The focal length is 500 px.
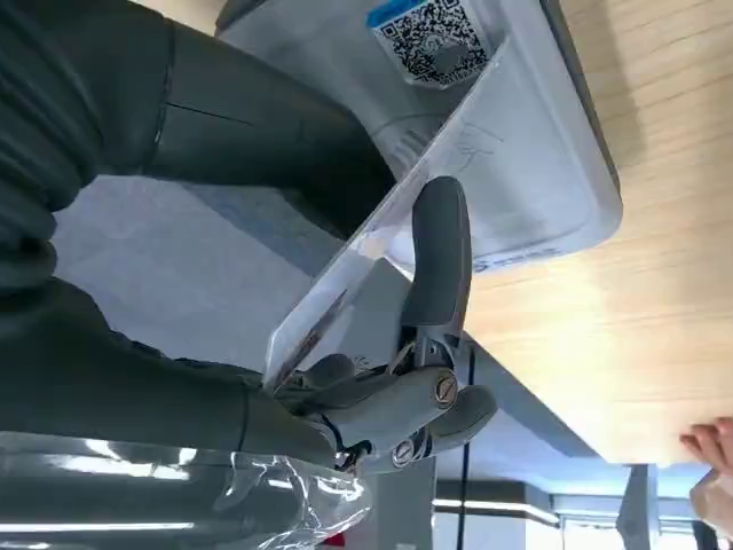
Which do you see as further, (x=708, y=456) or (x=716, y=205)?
(x=708, y=456)

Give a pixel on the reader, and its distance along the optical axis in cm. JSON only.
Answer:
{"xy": [502, 139], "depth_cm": 13.3}

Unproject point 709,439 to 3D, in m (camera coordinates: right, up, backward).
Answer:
(0.293, -0.140, -0.402)

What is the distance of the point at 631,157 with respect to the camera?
170 mm

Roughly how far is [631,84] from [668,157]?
1.45 inches

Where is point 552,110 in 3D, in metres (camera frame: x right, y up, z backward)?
(0.047, 0.042, -0.123)

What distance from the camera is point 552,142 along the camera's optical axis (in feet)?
0.427

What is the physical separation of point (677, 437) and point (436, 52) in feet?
1.507

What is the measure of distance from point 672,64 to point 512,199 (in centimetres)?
6.0

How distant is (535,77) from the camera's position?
0.117m

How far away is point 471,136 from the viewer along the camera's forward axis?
13.5 centimetres

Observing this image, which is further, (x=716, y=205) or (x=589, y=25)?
(x=716, y=205)

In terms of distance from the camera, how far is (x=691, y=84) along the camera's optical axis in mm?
143

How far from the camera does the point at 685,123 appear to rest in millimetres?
155

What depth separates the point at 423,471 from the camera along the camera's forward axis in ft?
3.700

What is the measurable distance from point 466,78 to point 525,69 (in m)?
0.016

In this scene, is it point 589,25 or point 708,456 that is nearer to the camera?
point 589,25

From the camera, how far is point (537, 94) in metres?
0.120
